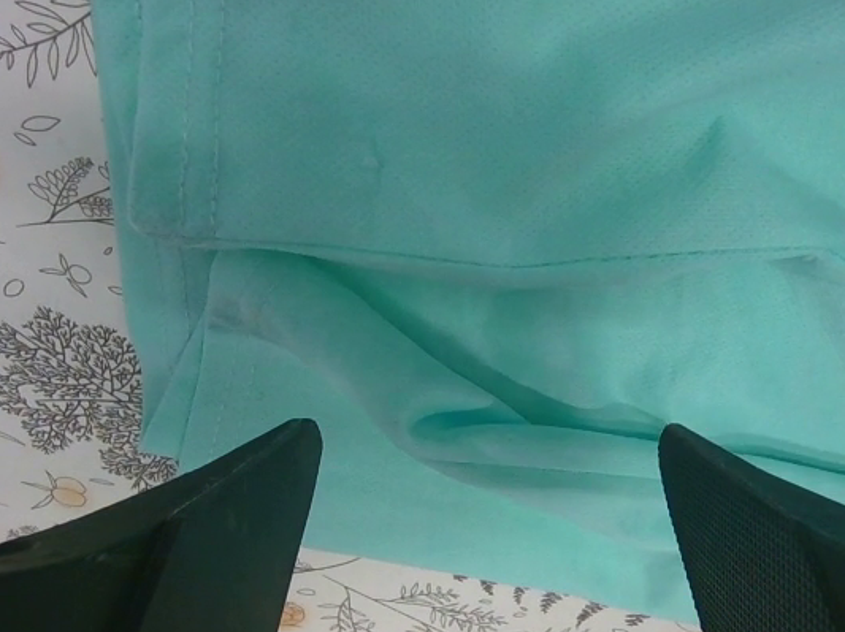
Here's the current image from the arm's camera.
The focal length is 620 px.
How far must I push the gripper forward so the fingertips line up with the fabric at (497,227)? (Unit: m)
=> 0.037
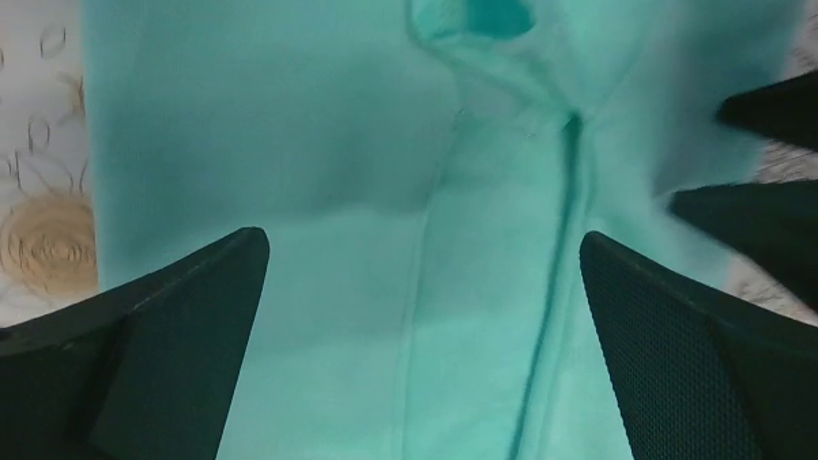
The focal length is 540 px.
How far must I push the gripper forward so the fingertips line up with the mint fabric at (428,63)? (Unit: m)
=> 0.060
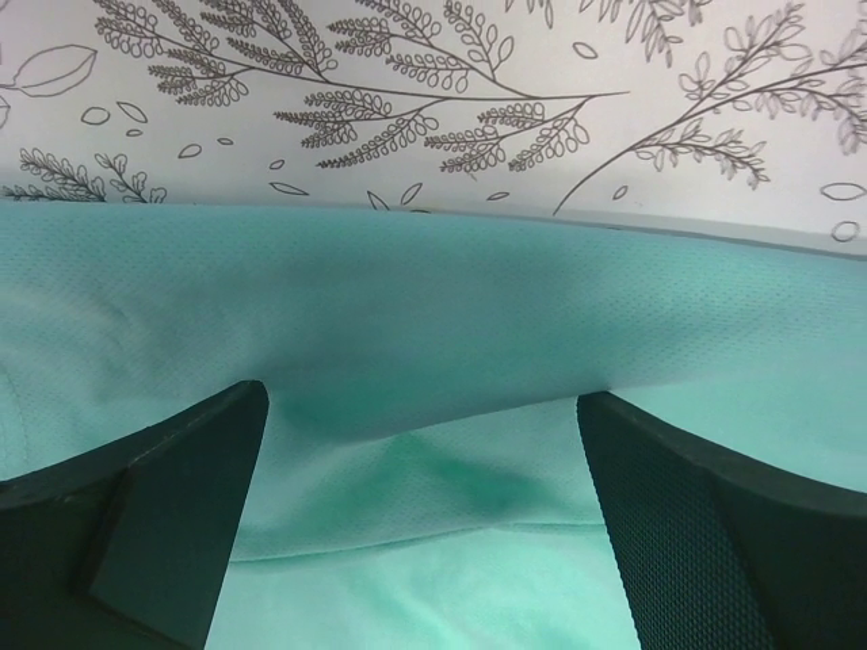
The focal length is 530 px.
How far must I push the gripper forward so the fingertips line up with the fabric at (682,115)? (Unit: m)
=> 0.034
